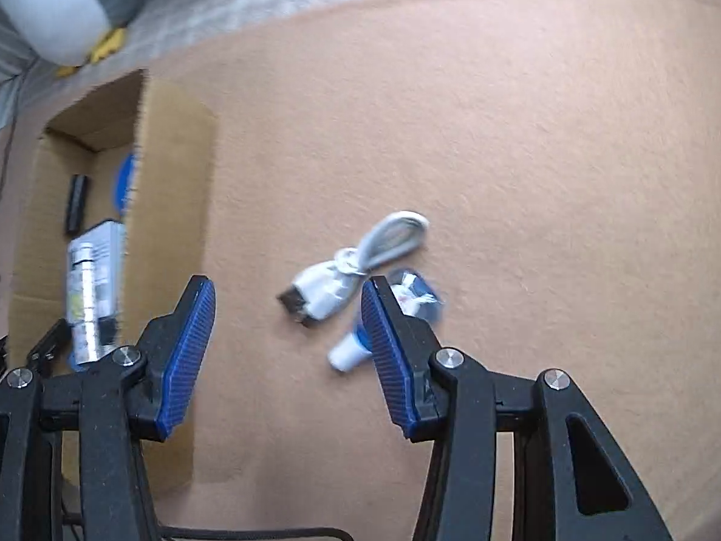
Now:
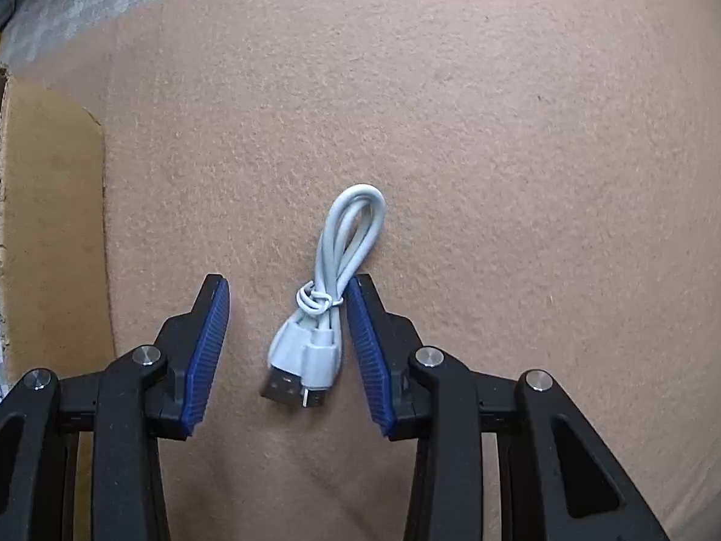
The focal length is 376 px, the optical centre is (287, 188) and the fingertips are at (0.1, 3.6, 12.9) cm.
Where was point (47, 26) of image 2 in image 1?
[169, 30]
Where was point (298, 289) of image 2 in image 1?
[340, 250]
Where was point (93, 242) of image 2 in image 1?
[196, 202]
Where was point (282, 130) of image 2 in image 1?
[346, 137]
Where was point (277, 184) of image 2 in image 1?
[337, 175]
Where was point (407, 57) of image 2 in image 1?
[442, 90]
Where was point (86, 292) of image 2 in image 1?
[186, 238]
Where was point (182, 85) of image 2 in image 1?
[277, 94]
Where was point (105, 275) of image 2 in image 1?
[202, 227]
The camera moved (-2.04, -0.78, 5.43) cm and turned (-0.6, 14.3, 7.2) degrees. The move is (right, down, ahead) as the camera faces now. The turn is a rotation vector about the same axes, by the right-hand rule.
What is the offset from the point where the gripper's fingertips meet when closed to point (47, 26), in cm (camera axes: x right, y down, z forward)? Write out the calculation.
Same point in image 1: (169, 30)
Lens distortion: too large to triangulate
Depth ≈ 22.9 cm
Right of the camera ≈ -18.7 cm
Down from the camera ≈ -12.6 cm
Offset = (right, down, depth) − fingertips = (-18.7, -12.6, 22.9) − (0.1, 3.6, 12.9) = (-18.8, -16.2, 10.0) cm
Between the fingers? no
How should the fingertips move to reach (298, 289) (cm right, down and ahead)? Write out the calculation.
Same point in image 1: (340, 250)
Lens distortion: small
With the camera's turn undone = (340, 250) rotated by (0.6, -14.3, -7.2) degrees = (253, 244)
Shift in x = 253 − 298 = -45 px
Pixels from centre = 253 − 287 = -34 px
Depth = (focal length × move right − pixels from centre × move ahead) / shift = (376 × (-2.04) − (-34) × 5.43) / (-45) = (-767.04 − (-184.62)) / (-45) = -582.42 / (-45) = 12.9 cm
Right of the camera = (x − centre x) × depth / focal length = (298 − 287) × 12.9 / 376 = 0.4 cm
Down from the camera = (y − centre y) × depth / focal length = (289 − 188) × 12.9 / 376 = 3.5 cm
Offset = (right, down, depth) − fingertips = (0.4, 3.5, 12.9) − (0.1, 3.6, 12.9) = (0.3, -0.1, 0.0) cm
Between the fingers? yes
